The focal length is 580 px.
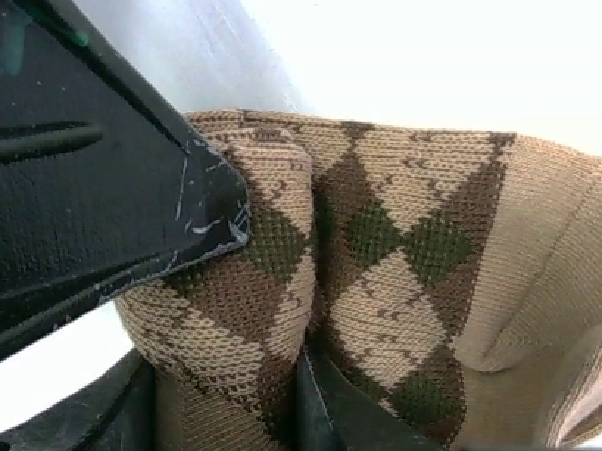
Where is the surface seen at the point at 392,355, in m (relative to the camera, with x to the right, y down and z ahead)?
(0.019, 0.027, 0.121)

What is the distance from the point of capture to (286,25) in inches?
5.64

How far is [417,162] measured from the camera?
0.113 meters

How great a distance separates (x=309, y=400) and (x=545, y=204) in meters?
0.053

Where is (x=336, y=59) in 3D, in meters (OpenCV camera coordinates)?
(0.008, -0.039, 0.141)

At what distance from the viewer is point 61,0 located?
0.069 metres

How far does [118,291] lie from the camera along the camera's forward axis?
0.084 meters

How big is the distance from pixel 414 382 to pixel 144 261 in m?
0.064

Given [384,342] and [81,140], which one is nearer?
[81,140]

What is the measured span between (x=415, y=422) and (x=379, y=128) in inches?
2.42

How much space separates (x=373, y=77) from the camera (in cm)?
13.9

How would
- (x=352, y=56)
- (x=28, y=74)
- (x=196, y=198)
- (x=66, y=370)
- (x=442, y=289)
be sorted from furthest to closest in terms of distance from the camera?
1. (x=66, y=370)
2. (x=352, y=56)
3. (x=442, y=289)
4. (x=196, y=198)
5. (x=28, y=74)

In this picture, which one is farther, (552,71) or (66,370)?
(66,370)

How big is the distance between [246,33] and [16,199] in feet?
0.296

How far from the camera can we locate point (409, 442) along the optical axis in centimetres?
7.8

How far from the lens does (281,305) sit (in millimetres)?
108

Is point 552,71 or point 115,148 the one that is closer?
point 115,148

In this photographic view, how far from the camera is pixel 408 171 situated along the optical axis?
0.114m

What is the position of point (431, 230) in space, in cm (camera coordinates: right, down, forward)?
(2.5, 0.1, 11.3)

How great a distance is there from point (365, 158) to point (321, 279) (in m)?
0.027

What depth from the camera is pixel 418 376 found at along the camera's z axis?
0.121 metres

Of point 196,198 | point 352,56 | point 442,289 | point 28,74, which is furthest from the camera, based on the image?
point 352,56
